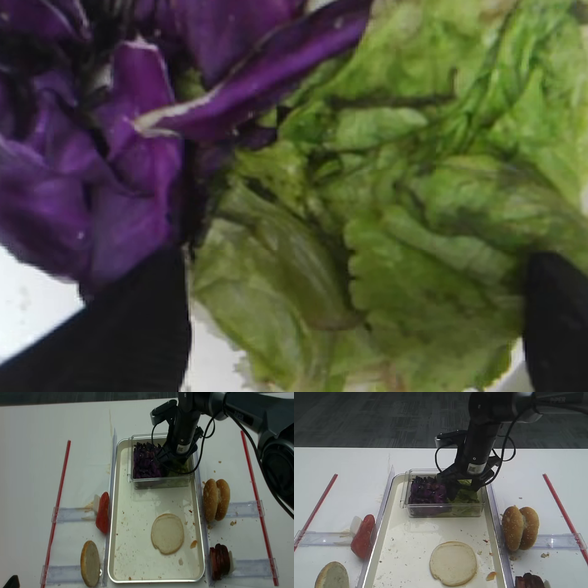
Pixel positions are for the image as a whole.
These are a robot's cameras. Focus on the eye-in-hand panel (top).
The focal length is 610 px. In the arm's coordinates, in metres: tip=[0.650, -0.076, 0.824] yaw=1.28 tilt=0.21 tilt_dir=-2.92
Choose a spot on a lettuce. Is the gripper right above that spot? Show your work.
Lettuce: at (455, 187)
Going straight down, the gripper lands at: (359, 294)
Gap right in the image ≈ 0.018 m
Gap up in the image ≈ 0.023 m
Image right, in the arm's axes = (cos(yaw), sin(yaw)) = (cos(1.28), sin(1.28)) = (0.287, 0.958)
Image up, in the arm's axes = (-sin(yaw), cos(yaw)) = (-0.958, 0.287)
Move = gap right · image right + gap up · image up = 0.018 · (0.287, 0.958) + 0.023 · (-0.958, 0.287) = (-0.017, 0.024) m
Goal = tip + move = (0.650, -0.076) + (-0.017, 0.024) = (0.633, -0.052) m
Length of the move = √((-0.017)² + 0.024²) = 0.029 m
Lined up (within 0.02 m)? 0.029 ≥ 0.02, so no
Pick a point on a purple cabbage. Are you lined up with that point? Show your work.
Purple cabbage: at (93, 36)
Going straight down, the gripper lands at: (359, 294)
Gap right in the image ≈ -0.057 m
Gap up in the image ≈ 0.049 m
Image right, in the arm's axes = (cos(yaw), sin(yaw)) = (cos(1.28), sin(1.28)) = (0.287, 0.958)
Image up, in the arm's axes = (-sin(yaw), cos(yaw)) = (-0.958, 0.287)
Move = gap right · image right + gap up · image up = -0.057 · (0.287, 0.958) + 0.049 · (-0.958, 0.287) = (-0.063, -0.041) m
Goal = tip + move = (0.650, -0.076) + (-0.063, -0.041) = (0.587, -0.117) m
Length of the move = √((-0.063)² + (-0.041)²) = 0.075 m
Lined up (within 0.02 m)? 0.075 ≥ 0.02, so no
